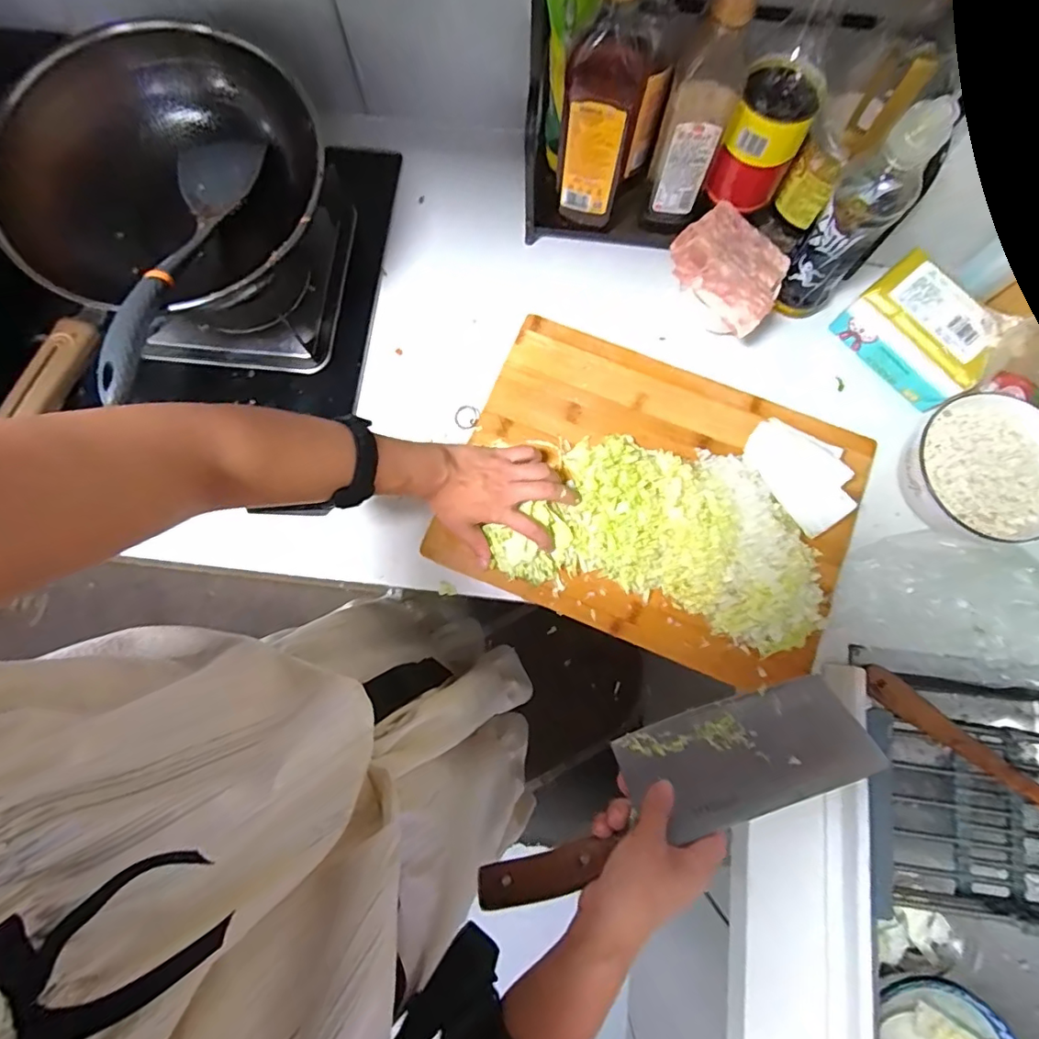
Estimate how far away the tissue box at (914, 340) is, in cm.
58.5
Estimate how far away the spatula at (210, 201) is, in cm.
51.5
